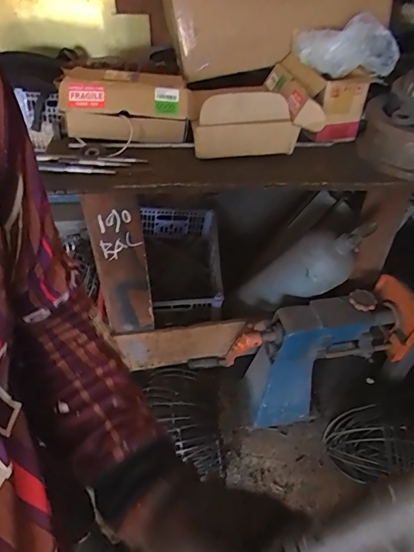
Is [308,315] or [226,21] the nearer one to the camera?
[308,315]

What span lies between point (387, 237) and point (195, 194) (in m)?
0.823

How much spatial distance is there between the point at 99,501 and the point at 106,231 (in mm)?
707

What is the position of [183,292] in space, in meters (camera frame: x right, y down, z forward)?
(-0.086, 0.058, 1.518)

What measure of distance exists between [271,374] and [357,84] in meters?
0.765

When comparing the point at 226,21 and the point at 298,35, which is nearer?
the point at 298,35

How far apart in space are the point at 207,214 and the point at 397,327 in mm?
779

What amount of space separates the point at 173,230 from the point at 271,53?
73.4 cm

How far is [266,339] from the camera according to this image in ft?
3.715

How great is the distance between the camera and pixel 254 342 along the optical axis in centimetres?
109.4

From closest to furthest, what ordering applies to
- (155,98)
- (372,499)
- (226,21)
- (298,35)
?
(372,499)
(155,98)
(298,35)
(226,21)

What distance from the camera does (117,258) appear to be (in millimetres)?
1016

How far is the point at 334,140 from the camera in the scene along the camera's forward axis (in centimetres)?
103.2

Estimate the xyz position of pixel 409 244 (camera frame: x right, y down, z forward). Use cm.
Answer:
(71.2, -11.0, 148.0)

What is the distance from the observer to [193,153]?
0.919 m

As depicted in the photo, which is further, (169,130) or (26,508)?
(169,130)

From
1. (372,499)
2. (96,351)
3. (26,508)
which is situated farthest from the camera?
(96,351)

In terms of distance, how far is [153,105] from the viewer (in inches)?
35.13

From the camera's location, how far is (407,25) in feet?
4.721

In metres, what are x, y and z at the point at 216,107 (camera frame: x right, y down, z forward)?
(0.021, -0.367, 0.910)

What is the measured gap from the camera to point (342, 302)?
1.116m

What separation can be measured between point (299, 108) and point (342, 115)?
0.170 metres

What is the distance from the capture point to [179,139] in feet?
3.091
